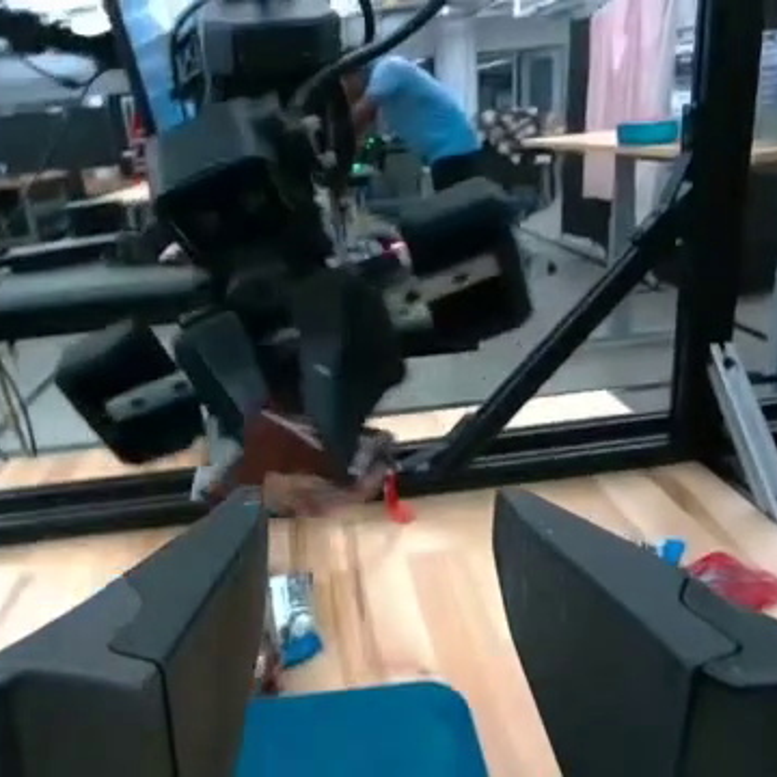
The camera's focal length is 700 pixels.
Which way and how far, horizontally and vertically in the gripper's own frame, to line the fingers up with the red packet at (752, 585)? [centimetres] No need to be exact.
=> Right by 27 centimetres; down by 21 centimetres.
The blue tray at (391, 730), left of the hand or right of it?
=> Right.
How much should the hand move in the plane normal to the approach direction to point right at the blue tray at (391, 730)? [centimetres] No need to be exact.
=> Right by 2 centimetres; down by 20 centimetres.
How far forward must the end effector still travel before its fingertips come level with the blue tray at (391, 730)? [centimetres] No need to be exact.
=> About 15 centimetres.
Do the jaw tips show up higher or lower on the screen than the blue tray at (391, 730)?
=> Higher.
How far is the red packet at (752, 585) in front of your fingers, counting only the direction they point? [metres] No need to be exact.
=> About 0.28 metres.
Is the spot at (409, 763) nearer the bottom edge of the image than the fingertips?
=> Yes.
